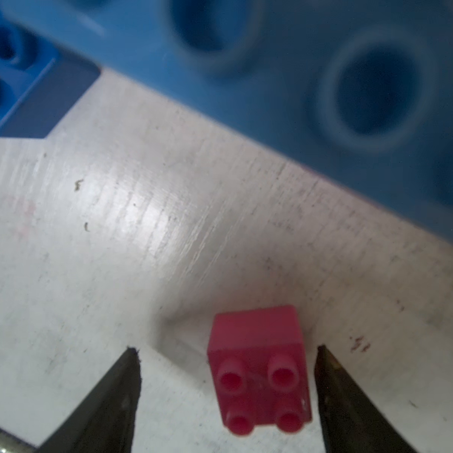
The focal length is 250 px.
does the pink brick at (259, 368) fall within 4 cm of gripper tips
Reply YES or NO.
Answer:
YES.
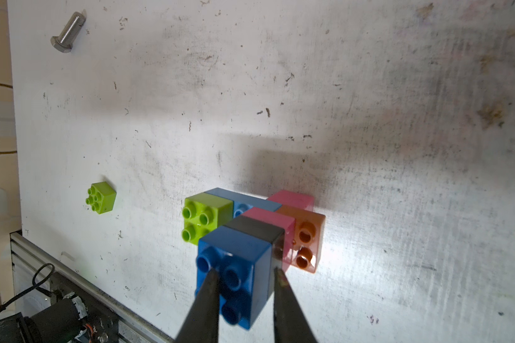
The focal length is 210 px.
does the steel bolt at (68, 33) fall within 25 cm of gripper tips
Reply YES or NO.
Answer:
NO.
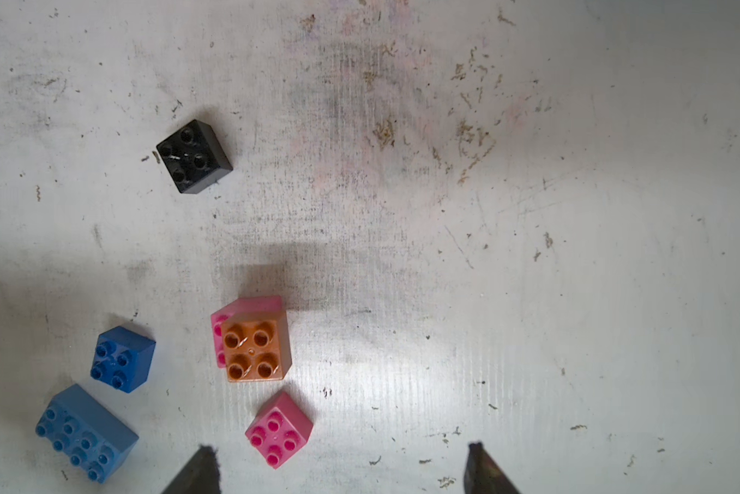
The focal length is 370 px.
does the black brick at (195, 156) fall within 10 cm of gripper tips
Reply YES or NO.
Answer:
NO.
